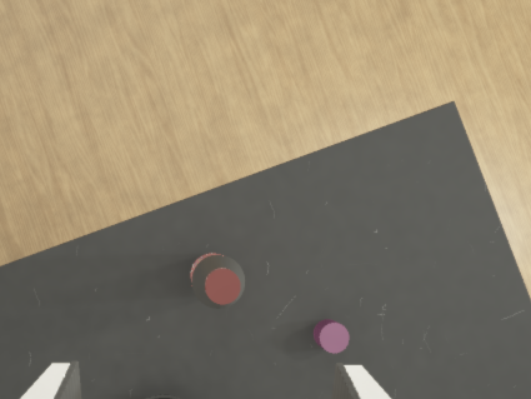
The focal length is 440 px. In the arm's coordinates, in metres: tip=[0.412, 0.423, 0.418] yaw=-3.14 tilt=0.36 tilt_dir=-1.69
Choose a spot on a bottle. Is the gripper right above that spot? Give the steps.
Bottle: at (218, 280)
Going straight down, the gripper lands at: (190, 277)
Offset right in the picture ≈ 0.022 m
Offset up in the picture ≈ 0.009 m
Picture right, in the arm's axes = (cos(yaw), sin(yaw)) = (cos(-3.14), sin(-3.14)) = (-1.000, -0.002)
Picture up, in the arm's axes = (-sin(yaw), cos(yaw)) = (0.002, -1.000)
Move = offset right × picture right + offset up × picture up = 0.022 × (-1.000, -0.002) + 0.009 × (0.002, -1.000) = (-0.022, -0.009) m
New position = tip + move = (0.412, 0.423) + (-0.022, -0.009) = (0.390, 0.414) m
Distance to move = √((-0.022)² + (-0.009)²) = 0.024 m
Lined up (within 0.02 m)? 0.024 ≥ 0.02, so no
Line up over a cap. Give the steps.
Cap: at (331, 335)
Going straight down, the gripper lands at: (190, 277)
Offset right in the picture ≈ 0.165 m
Offset up in the picture ≈ -0.064 m
Picture right, in the arm's axes = (cos(yaw), sin(yaw)) = (cos(-3.14), sin(-3.14)) = (-1.000, -0.002)
Picture up, in the arm's axes = (-sin(yaw), cos(yaw)) = (0.002, -1.000)
Move = offset right × picture right + offset up × picture up = 0.165 × (-1.000, -0.002) + (-0.064) × (0.002, -1.000) = (-0.165, 0.064) m
New position = tip + move = (0.412, 0.423) + (-0.165, 0.064) = (0.247, 0.487) m
Distance to move = √((-0.165)² + 0.064²) = 0.177 m
Lined up to begin with (within 0.02 m)? 0.177 ≥ 0.02, so no
